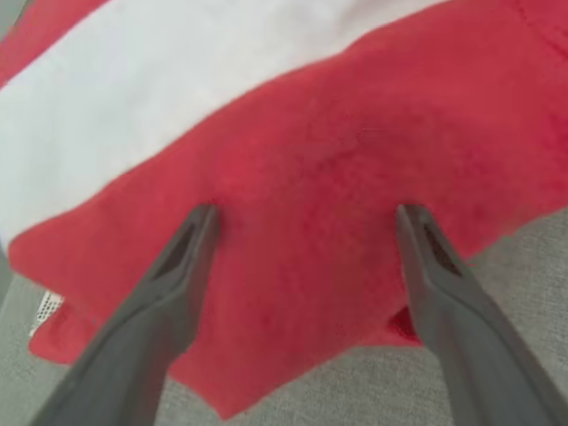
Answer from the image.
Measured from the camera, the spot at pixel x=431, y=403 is 13.9 cm away.
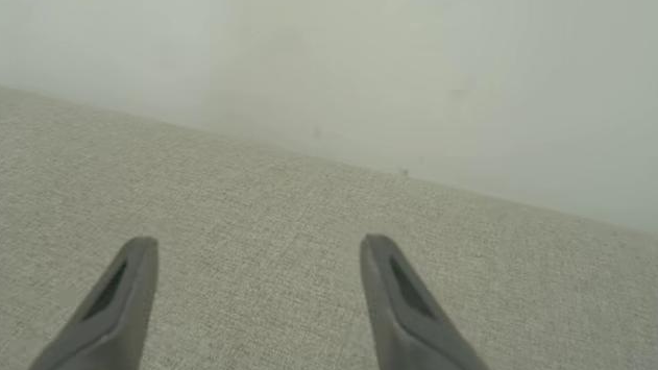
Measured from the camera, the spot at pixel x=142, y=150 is 30.5 cm away.
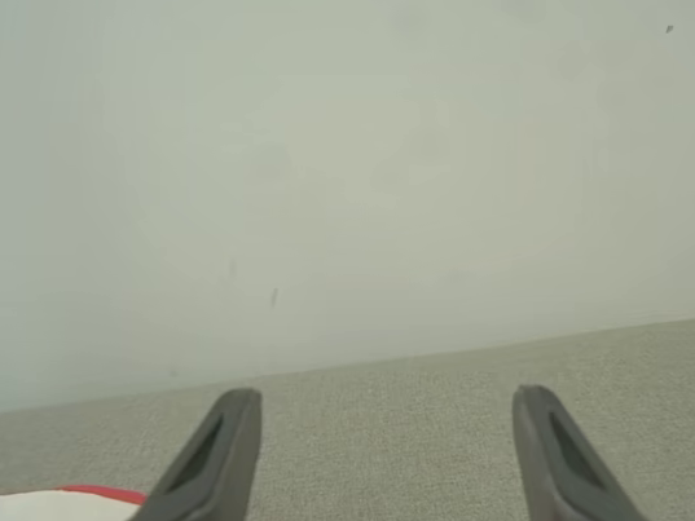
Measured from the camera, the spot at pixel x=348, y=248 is 59.8 cm away.
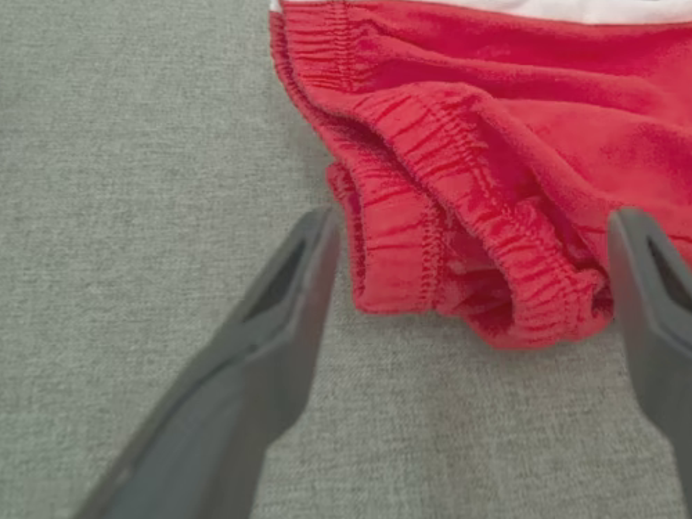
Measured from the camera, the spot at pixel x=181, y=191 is 20.4 cm away.
